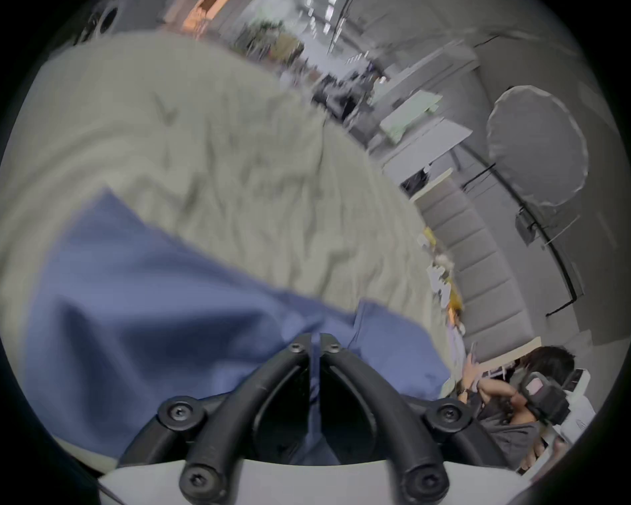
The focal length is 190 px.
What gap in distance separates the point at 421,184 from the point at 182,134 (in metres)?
4.332

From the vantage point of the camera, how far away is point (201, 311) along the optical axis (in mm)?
102

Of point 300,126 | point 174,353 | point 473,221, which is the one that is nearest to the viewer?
point 174,353

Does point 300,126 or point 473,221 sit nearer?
point 300,126

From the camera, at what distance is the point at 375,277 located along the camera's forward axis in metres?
0.308

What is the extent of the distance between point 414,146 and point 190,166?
3685 mm

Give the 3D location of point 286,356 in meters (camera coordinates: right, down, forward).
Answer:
(-0.013, 0.049, 0.079)

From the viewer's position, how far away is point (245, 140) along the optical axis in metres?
0.229

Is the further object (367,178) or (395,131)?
(395,131)

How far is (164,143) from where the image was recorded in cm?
13.4

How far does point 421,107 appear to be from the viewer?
8.917ft

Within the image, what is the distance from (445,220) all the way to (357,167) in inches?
30.09

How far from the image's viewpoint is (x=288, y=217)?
0.722ft

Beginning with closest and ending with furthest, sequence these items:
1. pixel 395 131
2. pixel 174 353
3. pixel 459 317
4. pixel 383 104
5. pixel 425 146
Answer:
pixel 174 353 → pixel 459 317 → pixel 425 146 → pixel 395 131 → pixel 383 104

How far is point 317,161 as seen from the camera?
1.189ft

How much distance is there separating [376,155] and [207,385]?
4.513 metres

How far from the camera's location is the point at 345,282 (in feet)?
0.798

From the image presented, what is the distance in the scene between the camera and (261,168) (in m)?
0.226

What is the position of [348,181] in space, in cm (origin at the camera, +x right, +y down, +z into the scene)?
(7.9, -17.2, 43.4)

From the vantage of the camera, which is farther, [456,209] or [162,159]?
[456,209]

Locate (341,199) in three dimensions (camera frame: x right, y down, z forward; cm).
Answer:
(5.1, -10.2, 35.4)

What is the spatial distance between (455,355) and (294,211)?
0.703m

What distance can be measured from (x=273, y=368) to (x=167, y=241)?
114 millimetres
